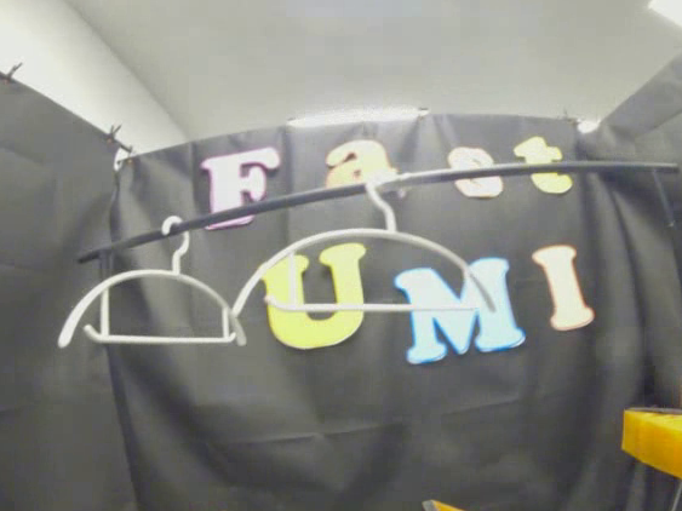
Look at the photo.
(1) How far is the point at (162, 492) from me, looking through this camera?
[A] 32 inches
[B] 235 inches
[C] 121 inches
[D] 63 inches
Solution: [A]
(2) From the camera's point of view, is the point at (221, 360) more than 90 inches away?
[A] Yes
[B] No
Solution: [B]
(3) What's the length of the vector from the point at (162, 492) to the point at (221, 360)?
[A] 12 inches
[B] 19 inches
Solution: [B]
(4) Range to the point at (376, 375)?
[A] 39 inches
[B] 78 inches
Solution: [A]
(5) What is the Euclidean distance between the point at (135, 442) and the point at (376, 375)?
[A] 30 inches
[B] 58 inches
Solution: [A]
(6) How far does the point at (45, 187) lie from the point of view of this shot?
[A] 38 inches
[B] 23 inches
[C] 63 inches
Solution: [A]
